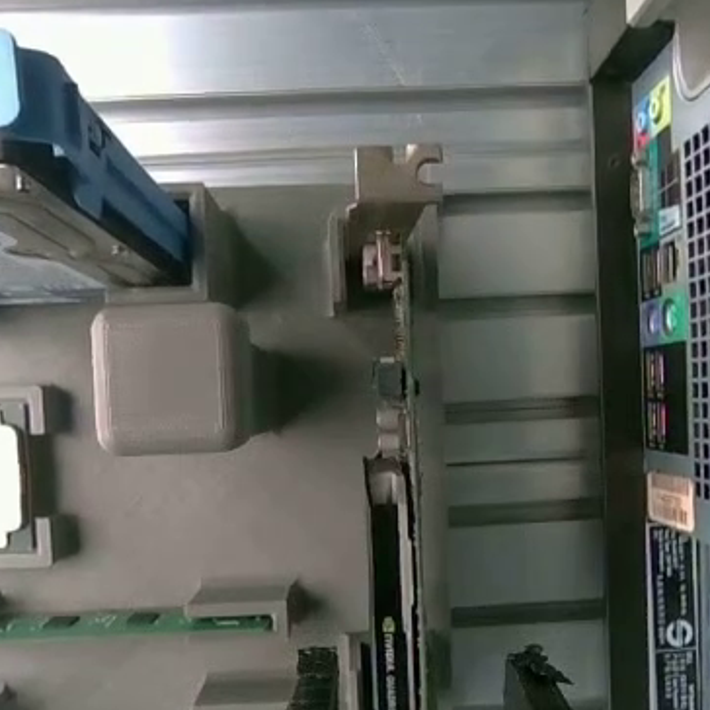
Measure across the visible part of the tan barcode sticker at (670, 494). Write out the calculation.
Real size: about 1.7 cm
Edges: (670, 476), (670, 525)
Size in the image = 525 - 476 = 49 px
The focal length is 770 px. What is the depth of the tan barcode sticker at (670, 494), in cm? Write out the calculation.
Depth = focal length * real size / size in the image = 770 * 1.7 / 49 = 26.7 cm
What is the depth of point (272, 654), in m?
0.291
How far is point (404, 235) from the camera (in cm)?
20.9
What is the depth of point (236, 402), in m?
0.151
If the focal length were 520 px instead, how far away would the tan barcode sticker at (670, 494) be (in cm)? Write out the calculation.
Depth = focal length * real size / size in the image = 520 * 1.7 / 49 = 18.0 cm
